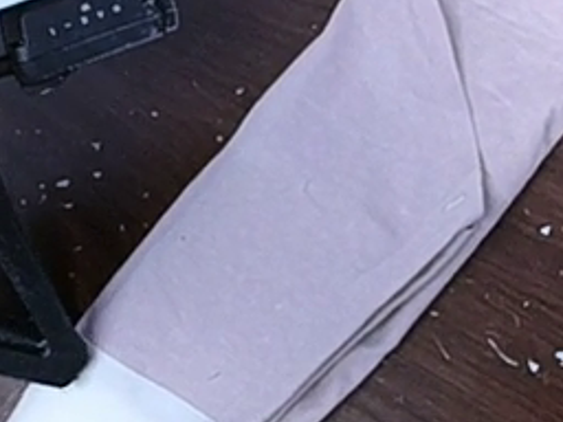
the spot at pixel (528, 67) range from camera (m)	0.24
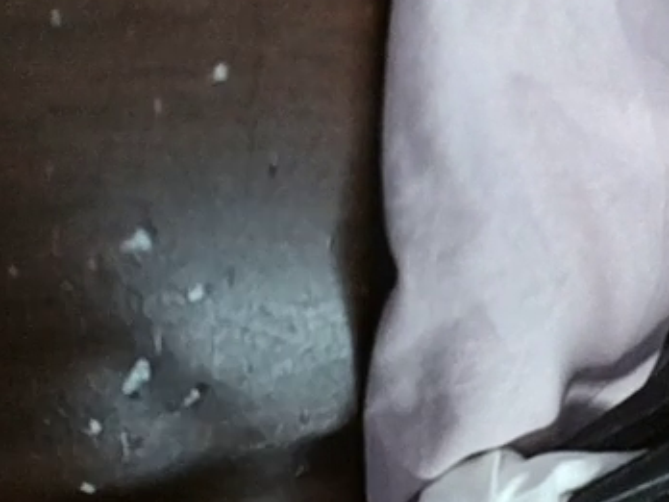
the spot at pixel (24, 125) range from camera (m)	0.08
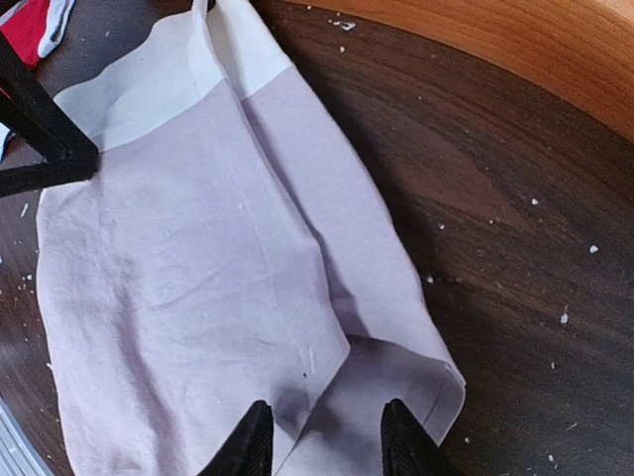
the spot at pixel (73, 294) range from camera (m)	0.12
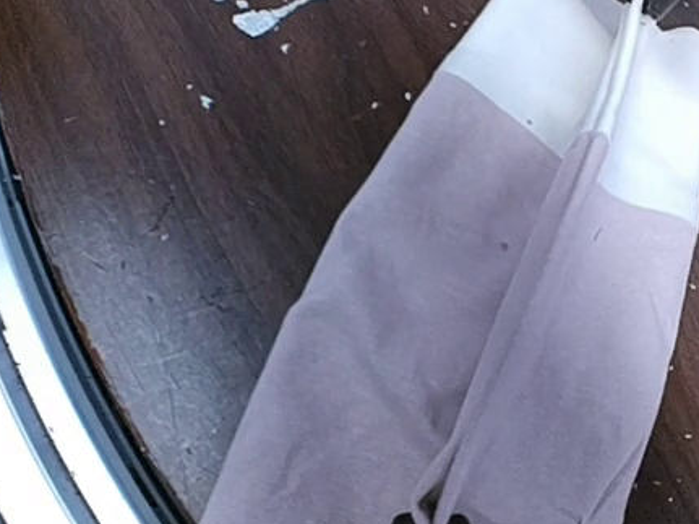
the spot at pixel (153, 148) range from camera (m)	0.15
